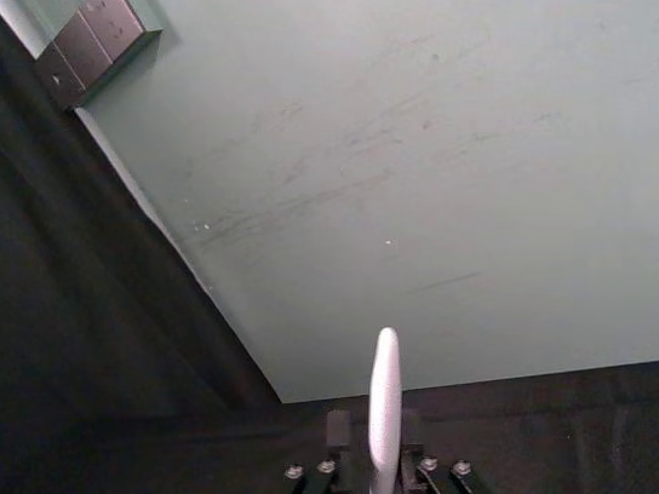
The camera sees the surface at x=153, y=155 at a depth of 86.0 cm.
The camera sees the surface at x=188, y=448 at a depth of 55.9 cm.
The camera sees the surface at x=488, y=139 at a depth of 60.3 cm.
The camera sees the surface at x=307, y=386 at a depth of 98.7 cm.
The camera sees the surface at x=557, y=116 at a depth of 55.7 cm.
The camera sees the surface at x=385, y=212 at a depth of 71.6 cm.
